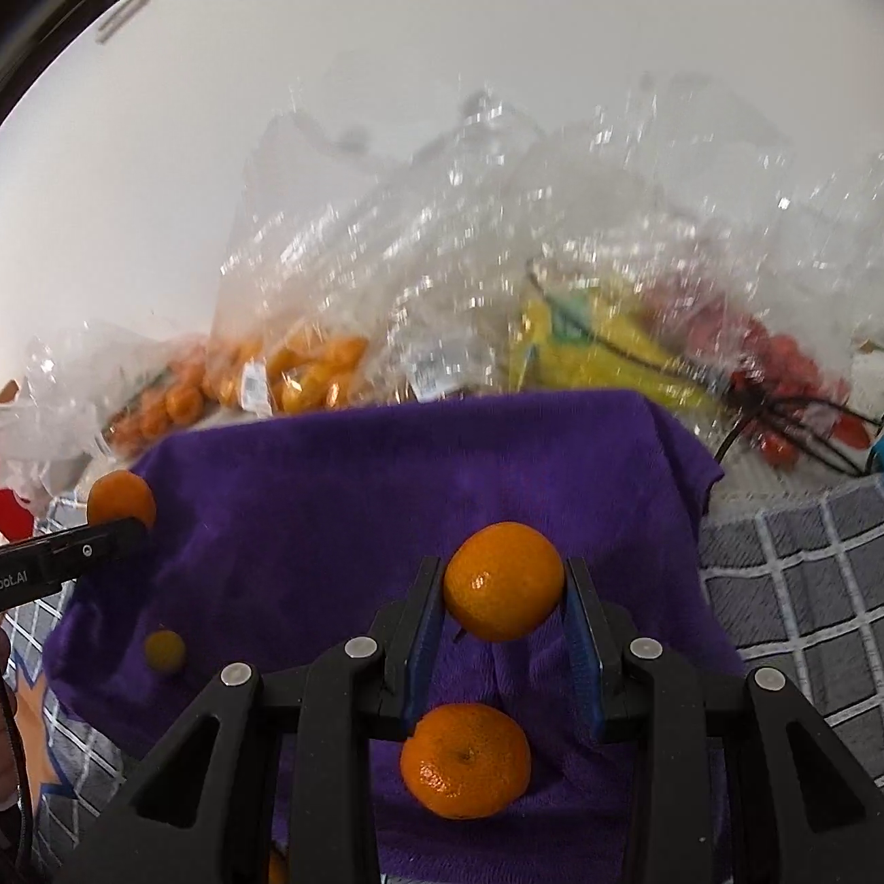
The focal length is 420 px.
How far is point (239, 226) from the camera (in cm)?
22.7
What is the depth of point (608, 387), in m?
0.205
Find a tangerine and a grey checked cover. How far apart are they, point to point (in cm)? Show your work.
Tangerine: pixel (504, 580), depth ≈ 10.2 cm
Grey checked cover: pixel (822, 613), depth ≈ 13.8 cm
Difference across the image ≈ 14.7 cm
Depth difference = 13.8 − 10.2 = 3.6 cm
Straight-line distance = √(difference across the image² + depth difference²) = √(14.7² + 3.6²) = 15.1 cm
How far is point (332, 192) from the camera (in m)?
0.226
